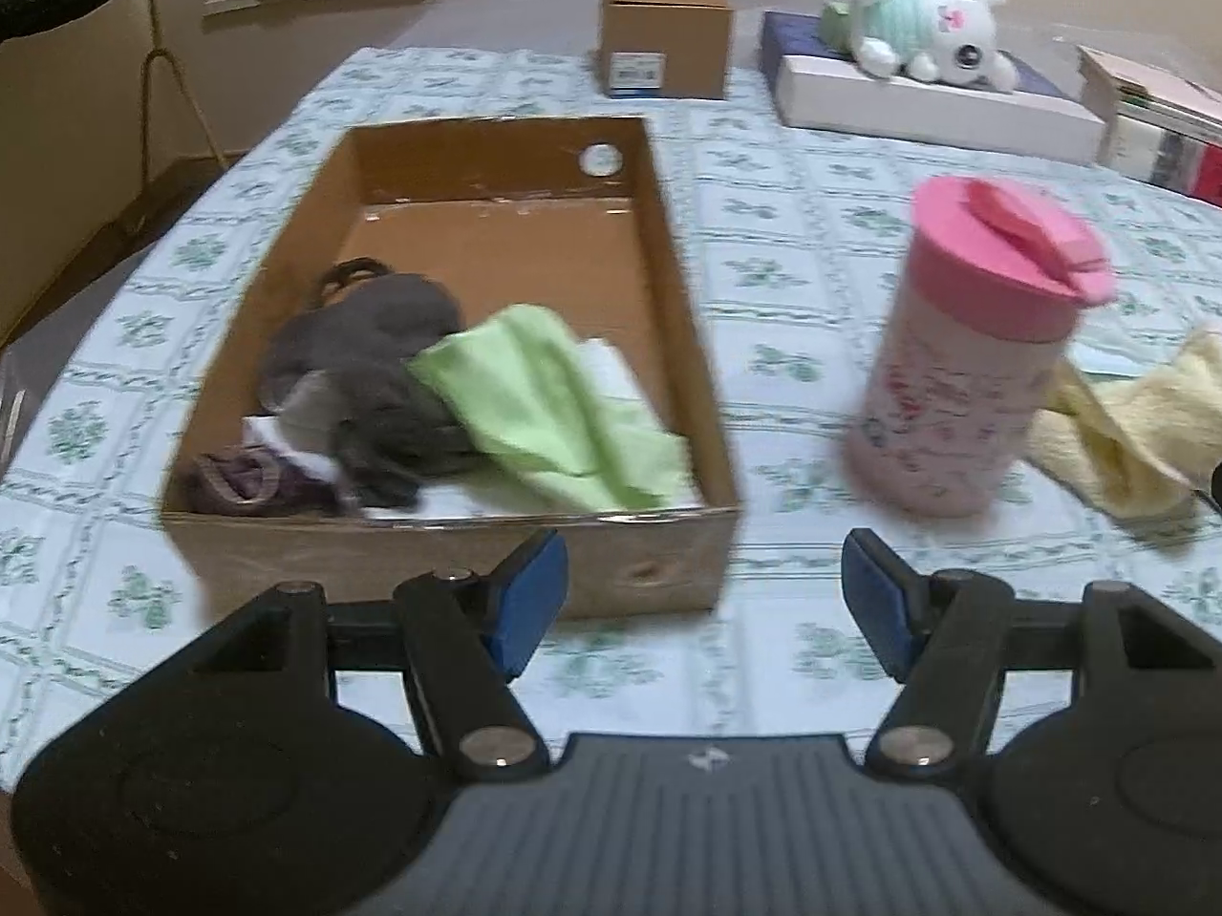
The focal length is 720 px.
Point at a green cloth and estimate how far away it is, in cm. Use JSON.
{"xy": [511, 378], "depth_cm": 27.2}
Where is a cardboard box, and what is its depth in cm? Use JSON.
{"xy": [665, 29], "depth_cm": 64.6}
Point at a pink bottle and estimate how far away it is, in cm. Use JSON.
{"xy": [999, 279], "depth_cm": 24.4}
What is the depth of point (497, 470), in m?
0.282
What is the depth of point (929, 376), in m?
0.287
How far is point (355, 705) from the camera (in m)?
0.220
